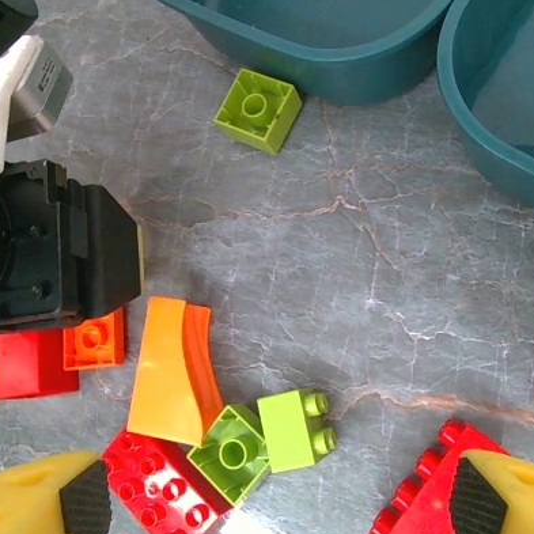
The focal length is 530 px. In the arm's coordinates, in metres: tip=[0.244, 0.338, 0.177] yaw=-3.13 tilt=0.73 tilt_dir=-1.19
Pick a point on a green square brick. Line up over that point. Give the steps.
Green square brick: pixel (300, 442)
Where the gripper would land: (386, 424)
Error right in the image ≈ -0.031 m
Error up in the image ≈ -0.006 m
Image right, in the arm's axes = (cos(yaw), sin(yaw)) = (cos(-3.13), sin(-3.13)) = (-1.000, -0.012)
Image up, in the arm's axes = (-sin(yaw), cos(yaw)) = (0.012, -1.000)
Move = error right · image right + error up · image up = -0.031 · (-1.000, -0.012) + (-0.006) · (0.012, -1.000) = (0.031, 0.006) m
Target = tip + move = (0.244, 0.338) + (0.031, 0.006) = (0.275, 0.344) m
Distance to move = √(0.031² + 0.006²) = 0.032 m
Lined up before moving (within 0.02 m)? 0.032 ≥ 0.02, so no
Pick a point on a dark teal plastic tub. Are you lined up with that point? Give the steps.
Dark teal plastic tub: pixel (340, 25)
Where the gripper would land: (386, 424)
Error right in the image ≈ -0.013 m
Error up in the image ≈ 0.206 m
Image right, in the arm's axes = (cos(yaw), sin(yaw)) = (cos(-3.13), sin(-3.13)) = (-1.000, -0.012)
Image up, in the arm's axes = (-sin(yaw), cos(yaw)) = (0.012, -1.000)
Move = error right · image right + error up · image up = -0.013 · (-1.000, -0.012) + 0.206 · (0.012, -1.000) = (0.015, -0.206) m
Target = tip + move = (0.244, 0.338) + (0.015, -0.206) = (0.259, 0.132) m
Distance to move = √(0.015² + (-0.206)²) = 0.207 m
Lined up (within 0.02 m)? 0.207 ≥ 0.02, so no
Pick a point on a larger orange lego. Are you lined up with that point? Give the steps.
Larger orange lego: pixel (177, 402)
Where the gripper would land: (386, 424)
Error right in the image ≈ -0.088 m
Error up in the image ≈ 0.010 m
Image right, in the arm's axes = (cos(yaw), sin(yaw)) = (cos(-3.13), sin(-3.13)) = (-1.000, -0.012)
Image up, in the arm's axes = (-sin(yaw), cos(yaw)) = (0.012, -1.000)
Move = error right · image right + error up · image up = -0.088 · (-1.000, -0.012) + 0.010 · (0.012, -1.000) = (0.088, -0.009) m
Target = tip + move = (0.244, 0.338) + (0.088, -0.009) = (0.332, 0.329) m
Distance to move = √(0.088² + (-0.009)²) = 0.088 m
Lined up (within 0.02 m)? 0.088 ≥ 0.02, so no
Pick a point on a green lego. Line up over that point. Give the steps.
Green lego: pixel (261, 106)
Where the gripper would land: (386, 424)
Error right in the image ≈ -0.054 m
Error up in the image ≈ 0.160 m
Image right, in the arm's axes = (cos(yaw), sin(yaw)) = (cos(-3.13), sin(-3.13)) = (-1.000, -0.012)
Image up, in the arm's axes = (-sin(yaw), cos(yaw)) = (0.012, -1.000)
Move = error right · image right + error up · image up = -0.054 · (-1.000, -0.012) + 0.160 · (0.012, -1.000) = (0.056, -0.159) m
Target = tip + move = (0.244, 0.338) + (0.056, -0.159) = (0.300, 0.179) m
Distance to move = √(0.056² + (-0.159)²) = 0.169 m
Lined up before moving (within 0.02 m)? 0.169 ≥ 0.02, so no
